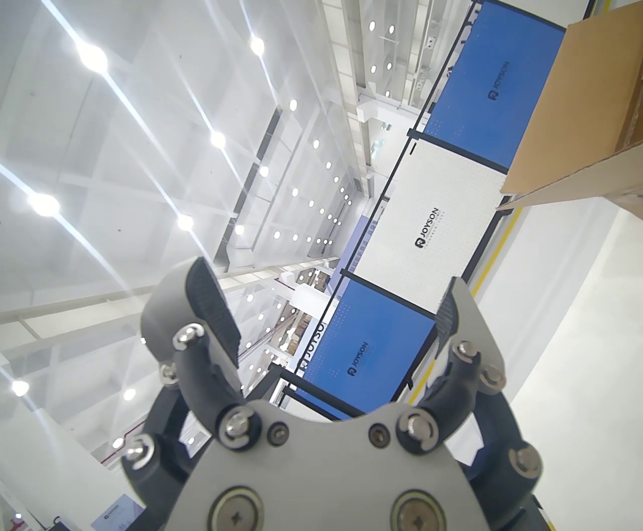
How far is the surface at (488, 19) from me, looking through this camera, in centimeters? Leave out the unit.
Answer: 197.0
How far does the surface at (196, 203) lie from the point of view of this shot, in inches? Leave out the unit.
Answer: 290.9
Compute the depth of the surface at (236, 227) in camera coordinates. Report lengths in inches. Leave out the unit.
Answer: 380.4
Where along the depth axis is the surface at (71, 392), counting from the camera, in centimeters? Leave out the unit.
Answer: 567.0
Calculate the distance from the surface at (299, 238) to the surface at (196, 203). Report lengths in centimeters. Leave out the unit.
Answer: 603.3
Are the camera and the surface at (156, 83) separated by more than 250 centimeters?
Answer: Yes.
